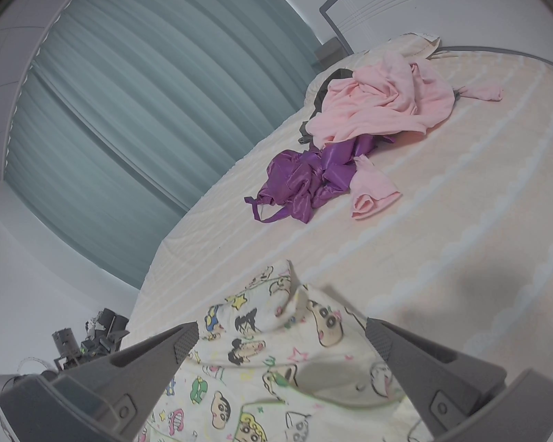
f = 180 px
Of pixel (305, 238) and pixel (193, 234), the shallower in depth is pixel (305, 238).
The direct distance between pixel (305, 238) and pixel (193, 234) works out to 60.6 cm.
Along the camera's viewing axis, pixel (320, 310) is 16.9 cm out.
